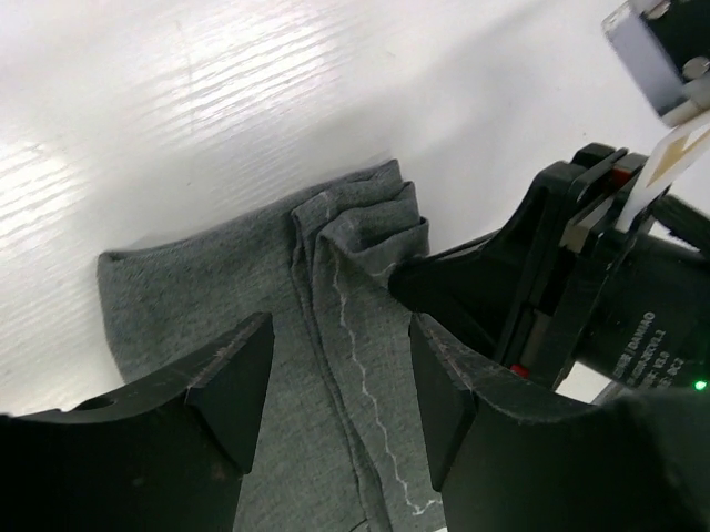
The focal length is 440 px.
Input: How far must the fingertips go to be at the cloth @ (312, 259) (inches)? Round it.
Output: Around 3 inches, I'd say.
